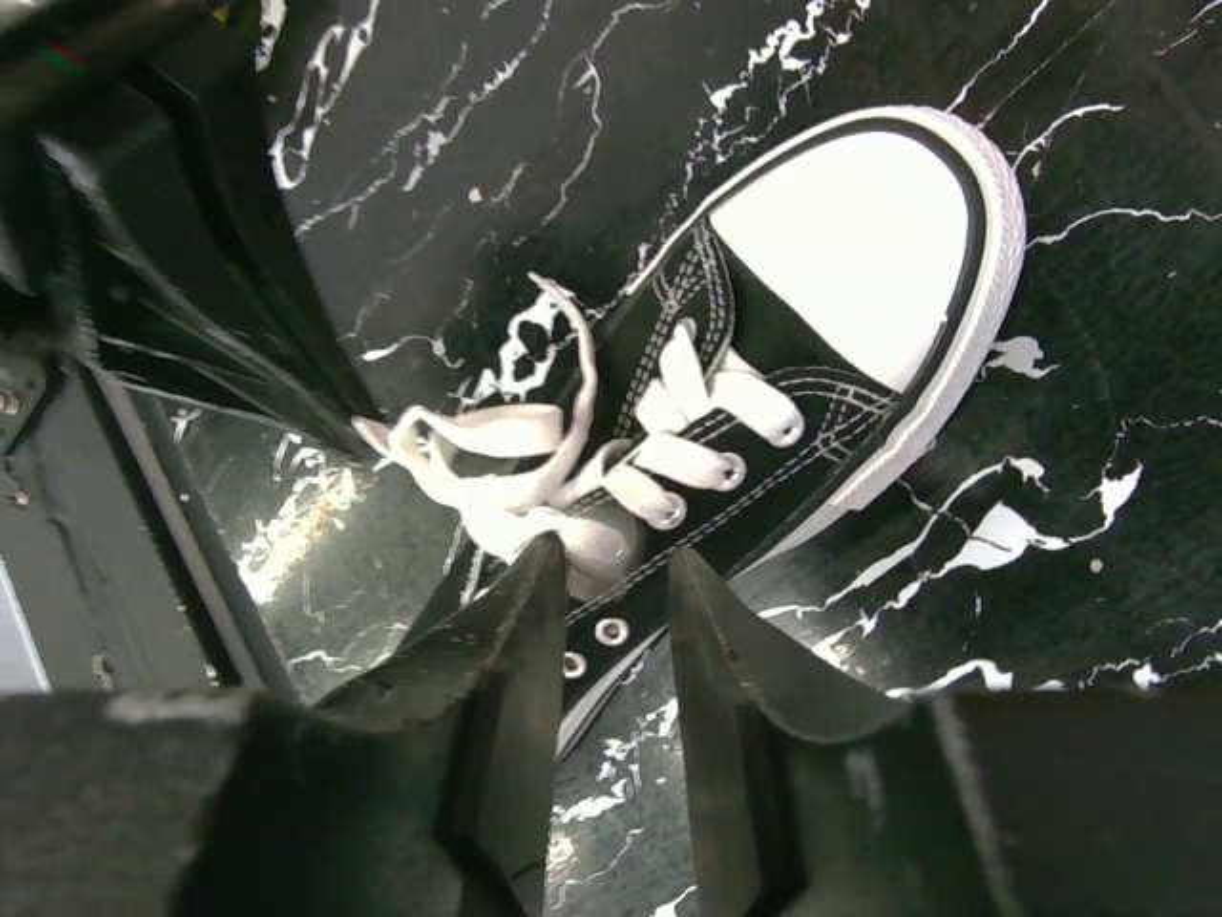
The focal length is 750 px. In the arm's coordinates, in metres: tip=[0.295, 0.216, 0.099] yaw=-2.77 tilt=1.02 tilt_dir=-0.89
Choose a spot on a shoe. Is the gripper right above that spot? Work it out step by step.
Shoe: pixel (791, 352)
Going straight down, the gripper lands at: (743, 547)
Gap right in the picture ~ 0.028 m
Gap up in the picture ~ 0.047 m
Picture right, in the arm's axes = (cos(yaw), sin(yaw)) = (cos(-2.77), sin(-2.77)) = (-0.932, -0.363)
Picture up, in the arm's axes = (-sin(yaw), cos(yaw)) = (0.363, -0.932)
Move = gap right * picture right + gap up * picture up = 0.028 * (-0.932, -0.363) + 0.047 * (0.363, -0.932) = (-0.009, -0.054) m
Target = tip + move = (0.295, 0.216) + (-0.009, -0.054) = (0.286, 0.162) m
Distance to move = sqrt((-0.009)**2 + (-0.054)**2) = 0.055 m
Lined up (within 0.02 m)? 0.055 >= 0.02, so no
